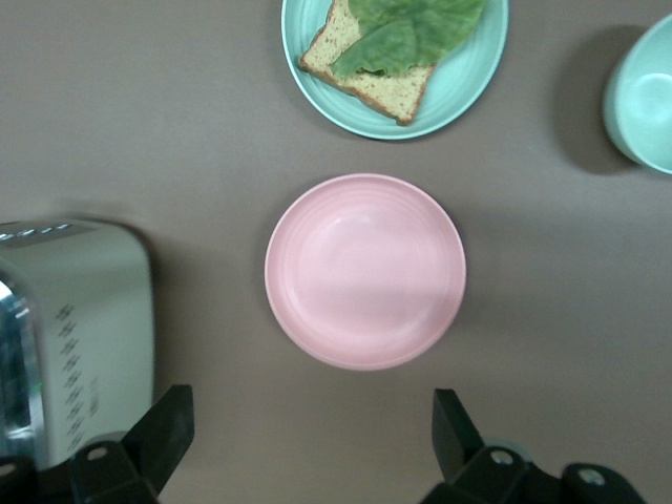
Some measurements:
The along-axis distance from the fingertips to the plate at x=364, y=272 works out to 0.264 meters.
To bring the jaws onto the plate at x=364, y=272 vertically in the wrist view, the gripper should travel 0.023 meters up.
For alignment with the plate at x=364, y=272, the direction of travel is right.
